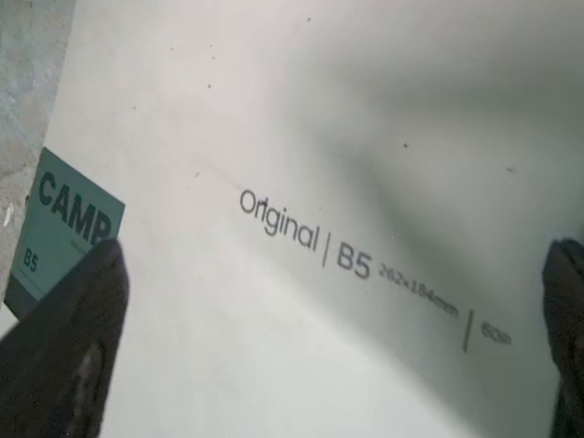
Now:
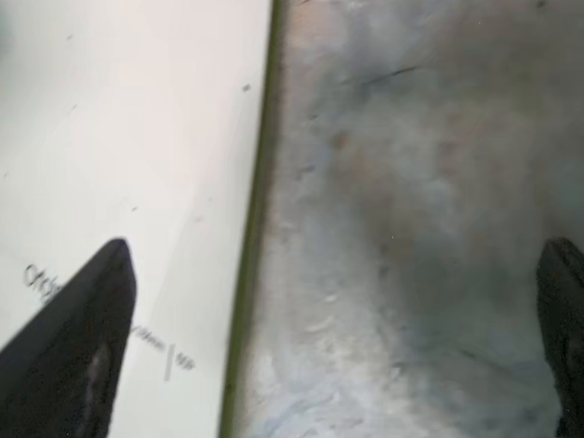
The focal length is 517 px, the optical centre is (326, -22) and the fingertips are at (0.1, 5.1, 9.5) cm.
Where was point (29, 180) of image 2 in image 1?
[243, 97]
